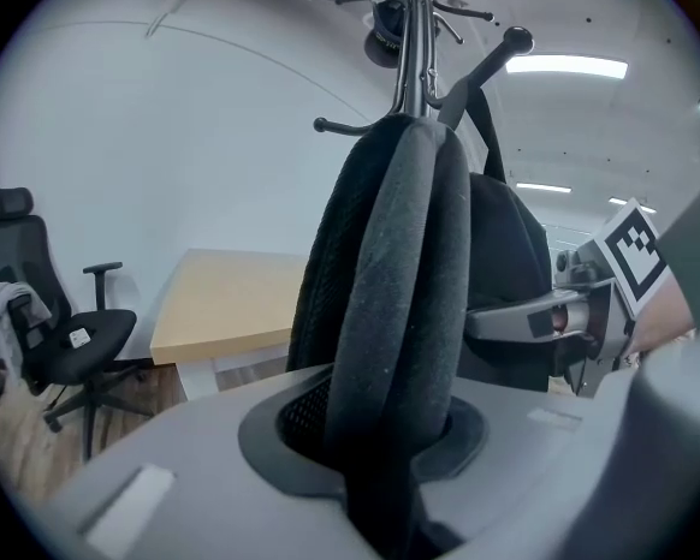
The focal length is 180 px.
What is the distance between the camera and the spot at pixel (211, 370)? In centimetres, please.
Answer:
About 20.1 centimetres.
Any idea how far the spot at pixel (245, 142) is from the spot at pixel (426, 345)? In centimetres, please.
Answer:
About 135.5 centimetres.
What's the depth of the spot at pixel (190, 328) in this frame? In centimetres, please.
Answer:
About 19.8 centimetres.
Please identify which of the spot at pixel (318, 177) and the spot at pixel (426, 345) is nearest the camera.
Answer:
The spot at pixel (426, 345).
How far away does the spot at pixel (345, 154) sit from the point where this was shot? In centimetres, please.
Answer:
About 137.9 centimetres.
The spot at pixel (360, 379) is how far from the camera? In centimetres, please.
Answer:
About 6.3 centimetres.
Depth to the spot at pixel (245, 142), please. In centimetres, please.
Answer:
About 86.0 centimetres.
